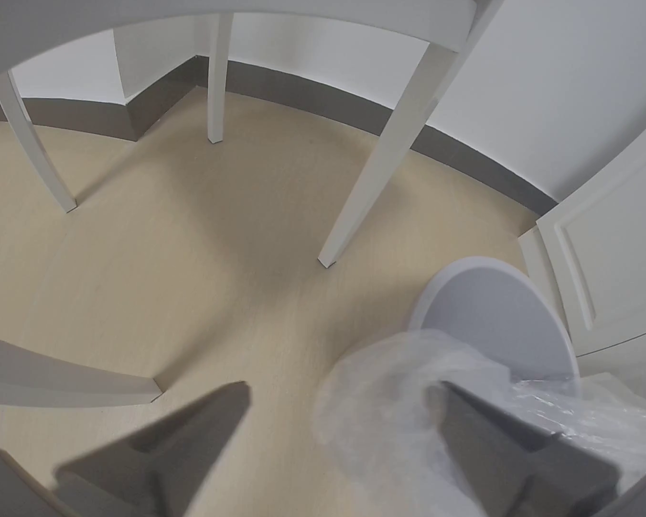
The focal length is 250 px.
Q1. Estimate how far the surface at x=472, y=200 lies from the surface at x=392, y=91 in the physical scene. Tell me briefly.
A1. Just about 394 mm.

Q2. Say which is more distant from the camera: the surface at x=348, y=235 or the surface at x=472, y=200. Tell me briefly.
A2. The surface at x=472, y=200 is farther.

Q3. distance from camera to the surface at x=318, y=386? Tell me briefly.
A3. Somewhere near 330 mm.

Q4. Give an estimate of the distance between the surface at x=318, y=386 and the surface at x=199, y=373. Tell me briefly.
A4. Somewhere around 167 mm.

